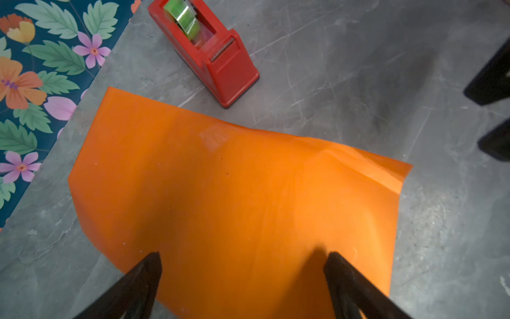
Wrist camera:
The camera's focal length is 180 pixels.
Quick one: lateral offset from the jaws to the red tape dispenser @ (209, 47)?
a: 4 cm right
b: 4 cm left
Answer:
b: 4 cm left
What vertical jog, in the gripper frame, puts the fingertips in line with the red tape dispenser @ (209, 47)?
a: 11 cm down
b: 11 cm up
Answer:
b: 11 cm up
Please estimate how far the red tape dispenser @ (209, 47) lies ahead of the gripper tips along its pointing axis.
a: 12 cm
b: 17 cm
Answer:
b: 17 cm
